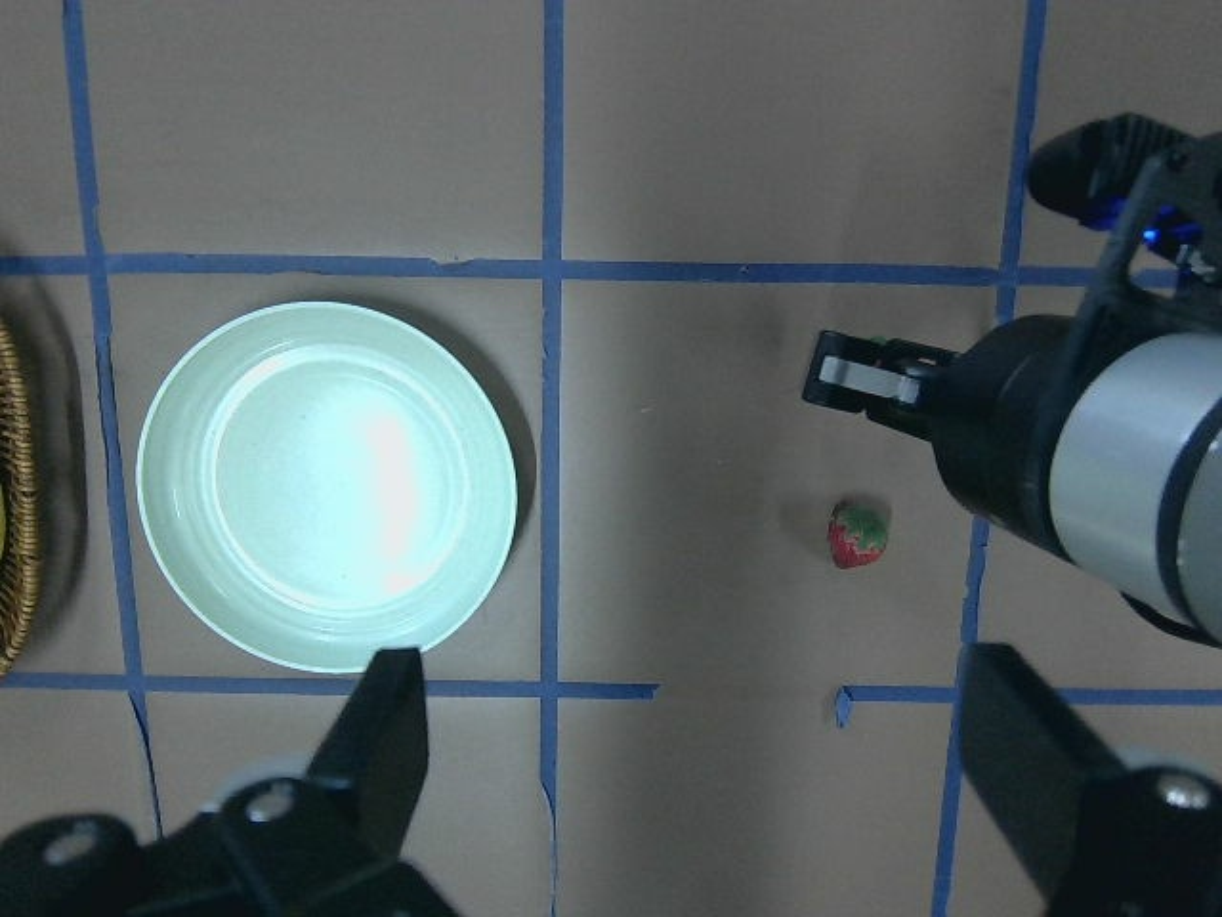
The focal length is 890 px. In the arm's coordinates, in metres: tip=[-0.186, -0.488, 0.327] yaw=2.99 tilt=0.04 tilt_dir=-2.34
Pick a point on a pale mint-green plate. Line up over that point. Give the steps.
Pale mint-green plate: pixel (329, 491)
Going straight down, the gripper lands at: (648, 420)
Error right in the picture ≈ -0.175 m
Error up in the picture ≈ -0.036 m
Picture right, in the arm's axes = (cos(yaw), sin(yaw)) = (cos(2.99), sin(2.99)) = (-0.989, 0.151)
Picture up, in the arm's axes = (-sin(yaw), cos(yaw)) = (-0.151, -0.989)
Move = error right × picture right + error up × picture up = -0.175 × (-0.989, 0.151) + (-0.036) × (-0.151, -0.989) = (0.179, 0.009) m
New position = tip + move = (-0.186, -0.488) + (0.179, 0.009) = (-0.007, -0.479) m
Length of the move = √(0.179² + 0.009²) = 0.179 m
Already lined up (within 0.02 m)? 0.179 ≥ 0.02, so no
